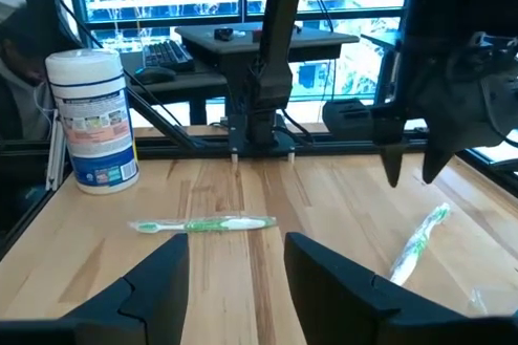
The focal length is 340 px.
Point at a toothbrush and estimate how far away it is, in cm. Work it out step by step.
Location: (225, 223)
Opposite edges: (134, 227), (275, 222)
Size in pixels = √((275 - 134)² + (227 - 222)²) = 141 px
Actual size ≈ 19.5 cm
Depth = focal length · actual size / size in pixels = 340 · 19.5 / 141 = 47.0 cm
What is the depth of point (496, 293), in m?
0.35
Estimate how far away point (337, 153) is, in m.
0.65
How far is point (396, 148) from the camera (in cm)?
32.6
